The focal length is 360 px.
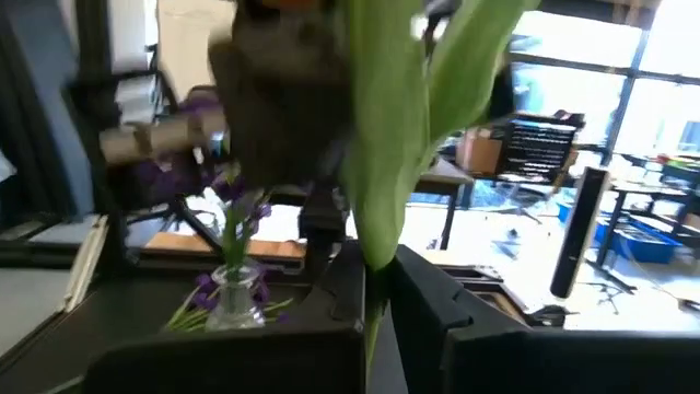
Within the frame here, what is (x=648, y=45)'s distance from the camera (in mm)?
3322

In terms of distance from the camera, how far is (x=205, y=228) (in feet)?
2.026

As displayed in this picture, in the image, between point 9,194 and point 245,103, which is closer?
point 245,103

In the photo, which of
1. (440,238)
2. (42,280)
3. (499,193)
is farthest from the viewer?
(499,193)

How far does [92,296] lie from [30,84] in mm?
2395

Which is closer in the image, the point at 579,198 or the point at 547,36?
the point at 579,198

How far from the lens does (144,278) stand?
0.614m

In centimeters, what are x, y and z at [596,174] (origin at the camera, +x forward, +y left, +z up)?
(217.4, -147.3, 15.0)

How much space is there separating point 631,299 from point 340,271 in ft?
10.655

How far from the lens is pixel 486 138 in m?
2.434

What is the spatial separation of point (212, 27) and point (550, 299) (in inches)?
127.41

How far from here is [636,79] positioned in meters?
3.403

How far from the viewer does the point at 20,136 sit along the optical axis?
7.471 ft

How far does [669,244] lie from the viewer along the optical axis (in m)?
3.175

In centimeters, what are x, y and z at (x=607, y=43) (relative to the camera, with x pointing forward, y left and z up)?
(332.0, -235.7, 146.8)

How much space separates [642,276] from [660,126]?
162.2 centimetres

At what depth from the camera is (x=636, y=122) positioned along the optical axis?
3.498m

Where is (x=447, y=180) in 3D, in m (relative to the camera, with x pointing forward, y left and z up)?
(1.091, -0.277, 0.058)

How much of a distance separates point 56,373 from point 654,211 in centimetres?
441.6

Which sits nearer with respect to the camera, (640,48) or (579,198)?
(579,198)

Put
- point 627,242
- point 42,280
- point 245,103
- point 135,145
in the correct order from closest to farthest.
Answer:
point 245,103 → point 135,145 → point 42,280 → point 627,242

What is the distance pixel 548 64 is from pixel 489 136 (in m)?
1.551

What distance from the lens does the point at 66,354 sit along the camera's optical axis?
43.9 cm
